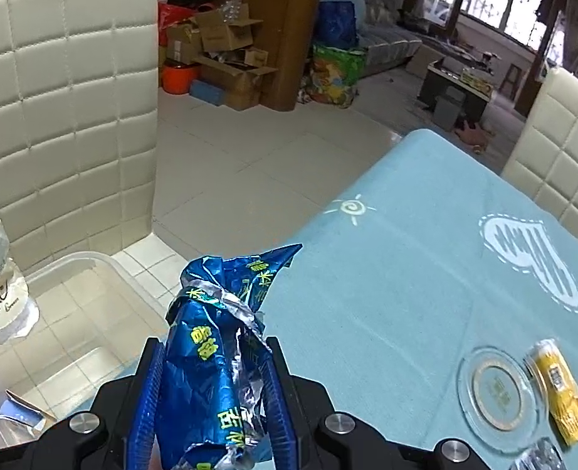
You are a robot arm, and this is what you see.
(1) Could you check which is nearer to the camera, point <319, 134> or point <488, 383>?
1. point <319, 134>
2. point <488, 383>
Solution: 2
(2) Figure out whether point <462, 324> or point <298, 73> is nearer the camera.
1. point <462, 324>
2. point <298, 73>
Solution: 1
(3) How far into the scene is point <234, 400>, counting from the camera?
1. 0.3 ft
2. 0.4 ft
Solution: 1
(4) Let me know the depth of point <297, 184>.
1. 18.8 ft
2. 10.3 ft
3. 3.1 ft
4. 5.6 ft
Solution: 4
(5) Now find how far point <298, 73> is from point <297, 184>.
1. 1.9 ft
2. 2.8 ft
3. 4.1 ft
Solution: 2
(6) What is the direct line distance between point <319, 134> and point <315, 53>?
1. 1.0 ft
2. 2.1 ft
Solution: 2
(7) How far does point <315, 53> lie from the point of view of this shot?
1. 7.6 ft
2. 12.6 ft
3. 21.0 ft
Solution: 1
